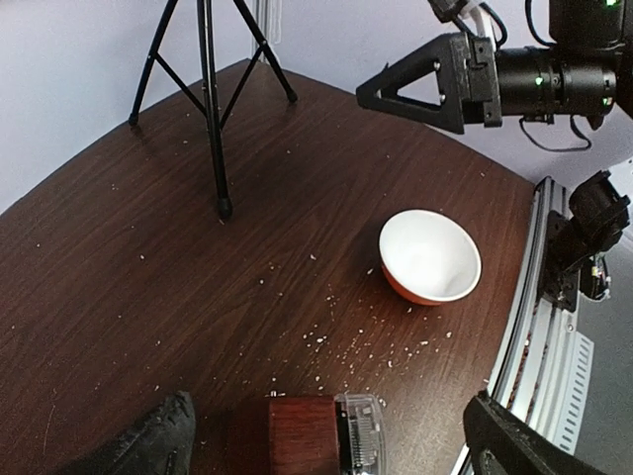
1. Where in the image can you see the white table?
This image doesn't seem to have a white table in it.
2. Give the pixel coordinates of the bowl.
<430, 255>
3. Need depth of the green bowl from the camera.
I'd need a view that shows the green bowl, and this one doesn't.
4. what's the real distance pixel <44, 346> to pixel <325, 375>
Close to 32.1 centimetres.
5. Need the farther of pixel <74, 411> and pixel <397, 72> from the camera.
Pixel <74, 411>.
